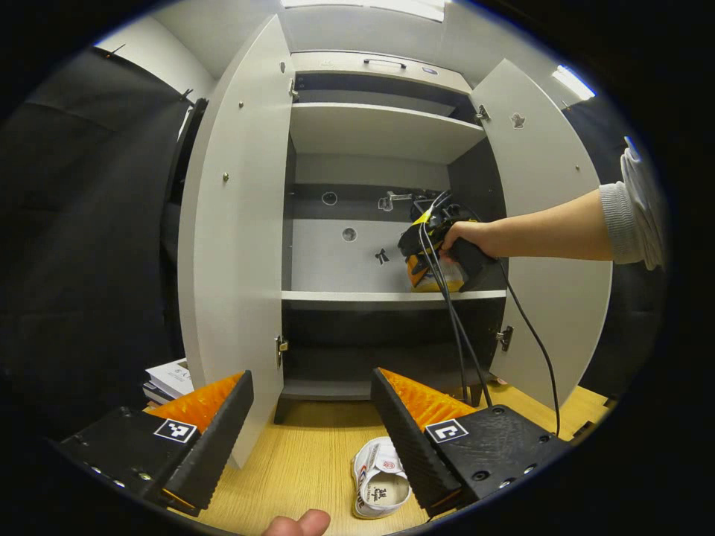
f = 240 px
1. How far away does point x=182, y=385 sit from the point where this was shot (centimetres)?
34.3
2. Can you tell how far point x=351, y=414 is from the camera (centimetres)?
45.7
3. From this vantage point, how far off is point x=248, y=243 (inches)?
9.3
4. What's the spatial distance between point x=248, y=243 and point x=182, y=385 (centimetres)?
41.3
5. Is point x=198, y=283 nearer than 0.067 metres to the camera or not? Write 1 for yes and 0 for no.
0
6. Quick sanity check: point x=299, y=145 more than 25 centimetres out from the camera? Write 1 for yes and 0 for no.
1
